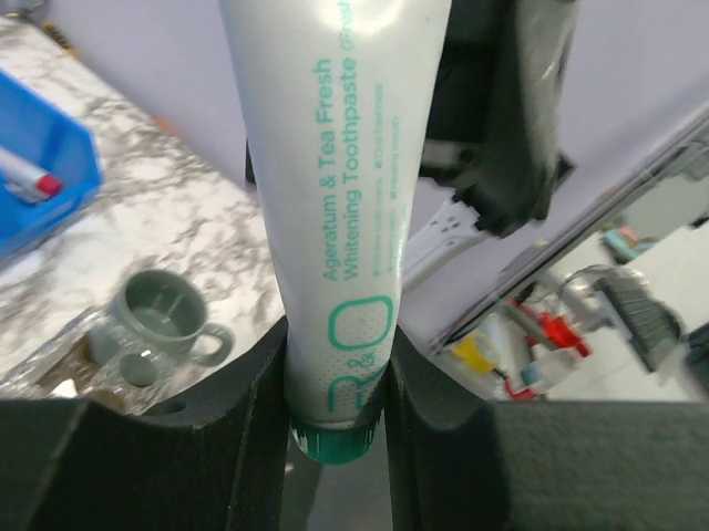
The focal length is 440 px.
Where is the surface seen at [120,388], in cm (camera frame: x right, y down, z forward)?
(-20.1, 10.0, 36.3)

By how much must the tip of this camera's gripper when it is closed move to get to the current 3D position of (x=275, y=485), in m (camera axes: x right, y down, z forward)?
(-0.015, 0.039, -0.034)

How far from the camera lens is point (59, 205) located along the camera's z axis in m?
0.51

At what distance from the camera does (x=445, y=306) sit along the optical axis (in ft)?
3.08

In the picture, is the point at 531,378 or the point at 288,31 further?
the point at 531,378

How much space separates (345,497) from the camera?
1.842 ft

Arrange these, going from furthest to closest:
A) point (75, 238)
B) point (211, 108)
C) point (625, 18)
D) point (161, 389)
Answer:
1. point (211, 108)
2. point (625, 18)
3. point (75, 238)
4. point (161, 389)

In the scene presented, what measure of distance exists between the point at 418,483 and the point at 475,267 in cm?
85.1

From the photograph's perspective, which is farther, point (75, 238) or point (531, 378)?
point (531, 378)

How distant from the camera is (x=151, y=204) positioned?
68.8 cm

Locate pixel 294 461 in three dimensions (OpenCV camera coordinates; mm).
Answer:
(-82, 243, 549)

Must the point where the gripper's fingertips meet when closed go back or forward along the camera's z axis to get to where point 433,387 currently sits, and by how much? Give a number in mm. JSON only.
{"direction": "back", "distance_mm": 63}

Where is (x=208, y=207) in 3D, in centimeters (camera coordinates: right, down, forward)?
(-27.0, -11.5, 78.1)

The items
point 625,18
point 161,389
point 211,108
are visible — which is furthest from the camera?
point 211,108

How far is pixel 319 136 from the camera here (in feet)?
0.24

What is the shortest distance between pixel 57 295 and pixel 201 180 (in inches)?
15.13

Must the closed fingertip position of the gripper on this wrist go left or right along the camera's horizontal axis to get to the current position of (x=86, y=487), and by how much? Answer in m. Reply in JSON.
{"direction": "left", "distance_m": 0.020}

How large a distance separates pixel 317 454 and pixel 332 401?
0.086 feet

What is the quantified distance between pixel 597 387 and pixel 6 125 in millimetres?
3098

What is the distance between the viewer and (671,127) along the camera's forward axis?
2.276ft

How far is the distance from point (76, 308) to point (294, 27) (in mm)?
542

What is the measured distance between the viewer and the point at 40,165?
0.56 meters

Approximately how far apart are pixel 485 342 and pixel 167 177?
0.78 meters

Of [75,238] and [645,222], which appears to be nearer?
[75,238]

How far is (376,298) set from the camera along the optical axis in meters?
0.09

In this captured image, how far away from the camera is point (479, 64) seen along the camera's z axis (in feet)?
0.53

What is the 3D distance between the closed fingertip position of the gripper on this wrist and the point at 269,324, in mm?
557
